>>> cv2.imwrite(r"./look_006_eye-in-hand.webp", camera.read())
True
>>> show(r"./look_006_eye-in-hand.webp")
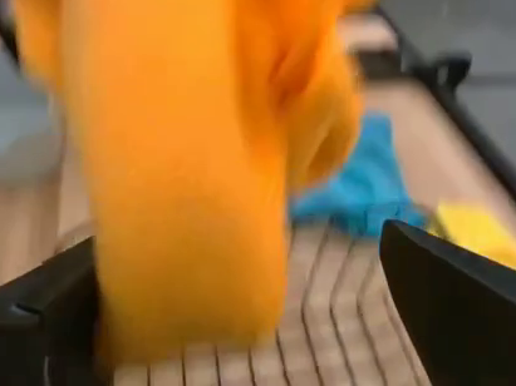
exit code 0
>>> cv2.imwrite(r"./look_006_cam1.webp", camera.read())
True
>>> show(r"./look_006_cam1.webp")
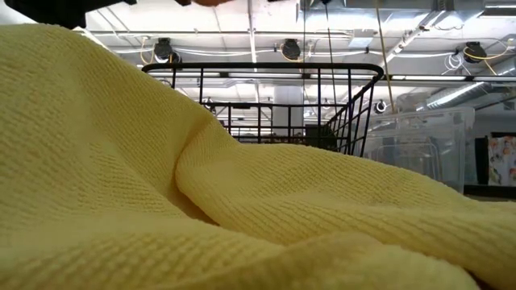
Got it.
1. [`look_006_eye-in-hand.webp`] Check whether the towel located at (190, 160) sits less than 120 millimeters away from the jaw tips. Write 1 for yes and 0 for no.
1
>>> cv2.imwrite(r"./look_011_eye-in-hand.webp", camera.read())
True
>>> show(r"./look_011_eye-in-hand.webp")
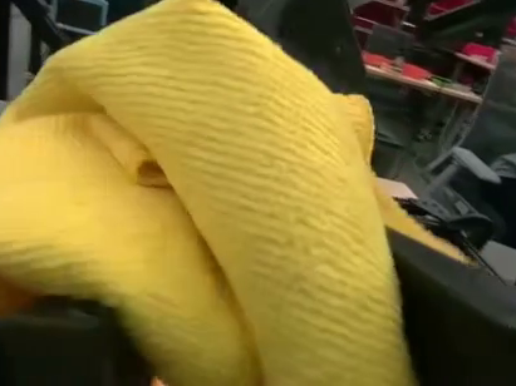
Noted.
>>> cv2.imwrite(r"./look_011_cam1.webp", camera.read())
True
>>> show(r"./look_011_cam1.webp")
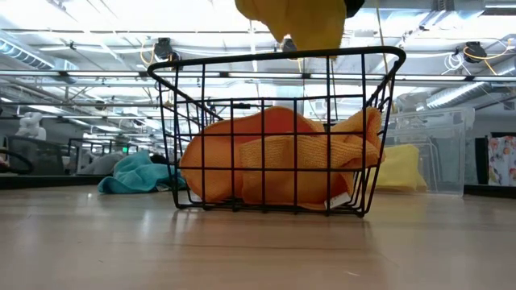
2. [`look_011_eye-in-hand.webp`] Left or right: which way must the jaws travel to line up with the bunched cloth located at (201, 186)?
left
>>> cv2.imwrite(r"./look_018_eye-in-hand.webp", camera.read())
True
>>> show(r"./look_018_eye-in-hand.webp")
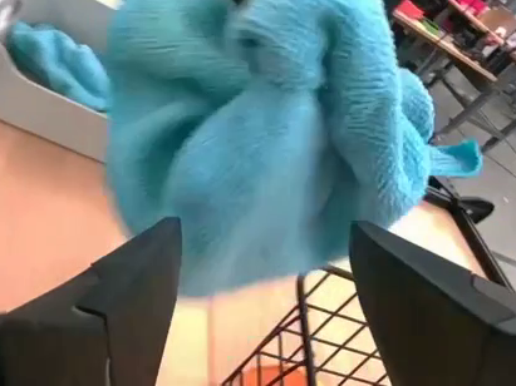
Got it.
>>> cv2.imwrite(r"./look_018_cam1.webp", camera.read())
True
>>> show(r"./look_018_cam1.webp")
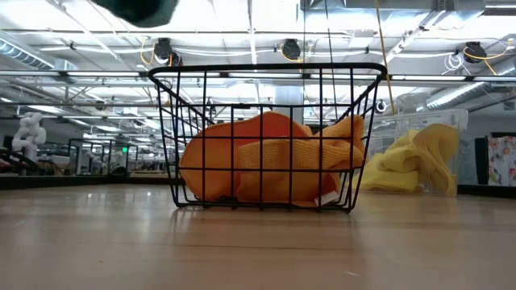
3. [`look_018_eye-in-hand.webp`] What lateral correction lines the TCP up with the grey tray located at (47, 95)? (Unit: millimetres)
left: 156 millimeters
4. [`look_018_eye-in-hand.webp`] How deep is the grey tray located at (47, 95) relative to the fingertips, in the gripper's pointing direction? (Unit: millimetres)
approximately 223 millimeters
